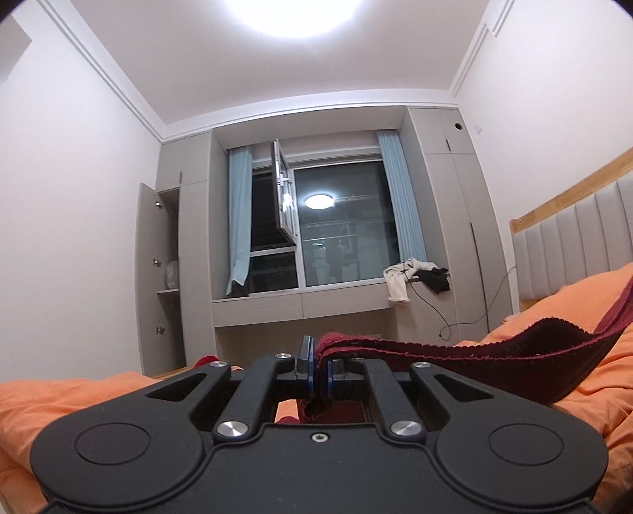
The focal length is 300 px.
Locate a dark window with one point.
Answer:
(340,237)

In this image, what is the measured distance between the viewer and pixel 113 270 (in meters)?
1.716

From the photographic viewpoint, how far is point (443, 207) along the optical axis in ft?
7.218

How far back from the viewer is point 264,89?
7.450 ft

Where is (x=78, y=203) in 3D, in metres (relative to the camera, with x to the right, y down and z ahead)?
(-1.534, -0.435, 1.375)

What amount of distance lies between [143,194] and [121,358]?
1343 millimetres

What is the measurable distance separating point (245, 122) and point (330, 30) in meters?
1.157

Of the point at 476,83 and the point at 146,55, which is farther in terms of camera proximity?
the point at 476,83

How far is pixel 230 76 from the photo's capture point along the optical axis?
2020mm

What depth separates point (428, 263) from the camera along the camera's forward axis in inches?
88.75

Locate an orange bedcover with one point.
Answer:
[59,399]

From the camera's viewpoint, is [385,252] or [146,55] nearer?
[146,55]

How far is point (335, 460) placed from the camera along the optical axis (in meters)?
0.050

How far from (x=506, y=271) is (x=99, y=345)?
10.001 ft

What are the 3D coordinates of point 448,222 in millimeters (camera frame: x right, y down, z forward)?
(1021, -400, 2184)

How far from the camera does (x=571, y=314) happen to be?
62.4cm

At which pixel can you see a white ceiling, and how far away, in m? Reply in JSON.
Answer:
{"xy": [301, 67], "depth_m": 2.051}

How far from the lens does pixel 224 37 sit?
1.595 meters

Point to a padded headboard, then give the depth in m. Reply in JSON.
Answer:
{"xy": [574, 237], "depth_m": 1.046}

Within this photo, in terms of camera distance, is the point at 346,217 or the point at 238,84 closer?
the point at 238,84

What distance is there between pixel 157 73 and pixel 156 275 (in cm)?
173.8
